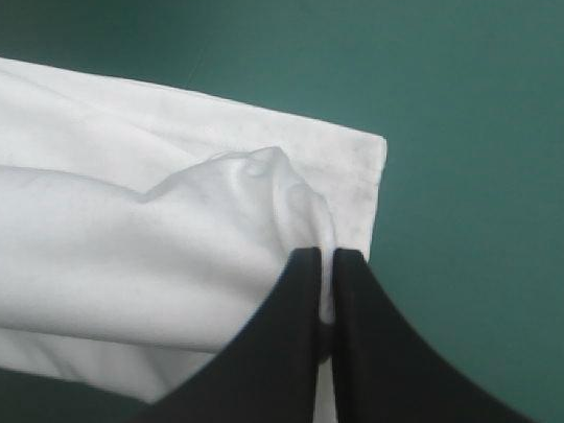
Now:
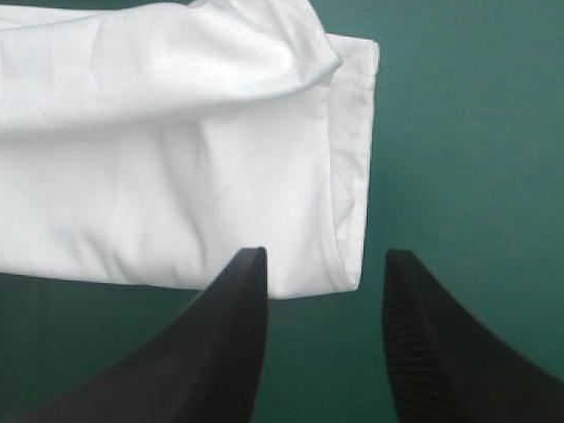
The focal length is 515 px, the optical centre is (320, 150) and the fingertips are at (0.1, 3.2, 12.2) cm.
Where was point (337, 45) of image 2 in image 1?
[345, 138]
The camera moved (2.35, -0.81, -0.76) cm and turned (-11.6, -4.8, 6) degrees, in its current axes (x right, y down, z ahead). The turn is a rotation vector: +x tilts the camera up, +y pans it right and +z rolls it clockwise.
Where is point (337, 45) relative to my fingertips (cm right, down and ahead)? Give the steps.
Match in image 1: (345, 138)
Lens distortion: small
Without the rotation = (345, 138) rotated by (11.6, 4.8, -6) degrees = (383, 26)
Parallax in x = 383 - 337 = 46 px
Pixels from centre = 383 - 320 = 63 px
Depth = (focal length * move right - pixels from centre * move ahead) / parallax = (515 * 2.35 - 63 * (-0.76)) / 46 = (1210.25 - (-47.88)) / 46 = 1258.13 / 46 = 27.4 cm
Right of the camera = (x - centre x) * depth / focal length = (337 - 320) * 27.4 / 515 = 0.9 cm
Down from the camera = (y - centre y) * depth / focal length = (45 - 150) * 27.4 / 515 = -5.6 cm
From the fingertips = (right, down, depth) - fingertips = (0.9, -5.6, 27.4) - (0.1, 3.2, 12.2) = (0.8, -8.8, 15.2) cm
Between the fingers? no
